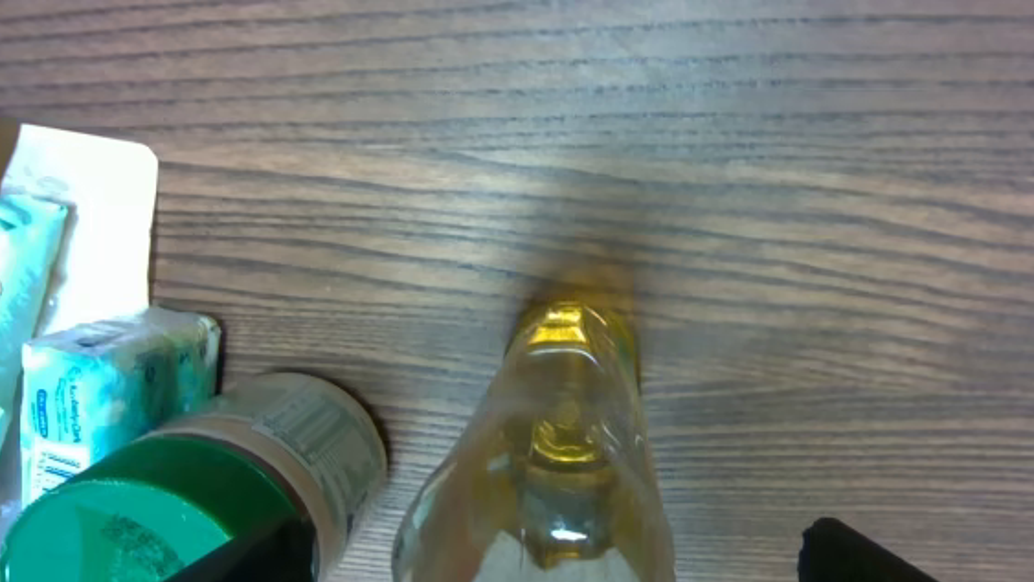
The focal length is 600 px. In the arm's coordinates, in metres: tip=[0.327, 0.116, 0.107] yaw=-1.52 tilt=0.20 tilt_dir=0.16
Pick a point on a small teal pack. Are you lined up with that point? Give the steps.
Small teal pack: at (120, 373)
Where the gripper would land: (578, 354)
Error right in the image ≈ -0.129 m
Error up in the image ≈ 0.005 m (measured in the arm's xy plane; from this camera angle, the point appears below the landing spot)
Image right, in the arm's axes = (cos(yaw), sin(yaw)) = (cos(-1.52), sin(-1.52)) = (0.051, -0.999)
Image up, in the arm's axes = (-sin(yaw), cos(yaw)) = (0.999, 0.051)
Move = error right · image right + error up · image up = -0.129 · (0.051, -0.999) + 0.005 · (0.999, 0.051) = (-0.002, 0.129) m
Goal = tip + move = (0.327, 0.116) + (-0.002, 0.129) = (0.325, 0.245) m
Length of the move = √((-0.002)² + 0.129²) = 0.129 m
Lined up (within 0.02 m)? 0.129 ≥ 0.02, so no
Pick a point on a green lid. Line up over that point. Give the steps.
Green lid: at (173, 494)
Where the gripper would land: (578, 354)
Error right in the image ≈ -0.089 m
Error up in the image ≈ -0.012 m
Image right, in the arm's axes = (cos(yaw), sin(yaw)) = (cos(-1.52), sin(-1.52)) = (0.051, -0.999)
Image up, in the arm's axes = (-sin(yaw), cos(yaw)) = (0.999, 0.051)
Move = error right · image right + error up · image up = -0.089 · (0.051, -0.999) + (-0.012) · (0.999, 0.051) = (-0.017, 0.088) m
Goal = tip + move = (0.327, 0.116) + (-0.017, 0.088) = (0.310, 0.204) m
Length of the move = √((-0.017)² + 0.088²) = 0.090 m
Already lined up (within 0.02 m)? 0.090 ≥ 0.02, so no
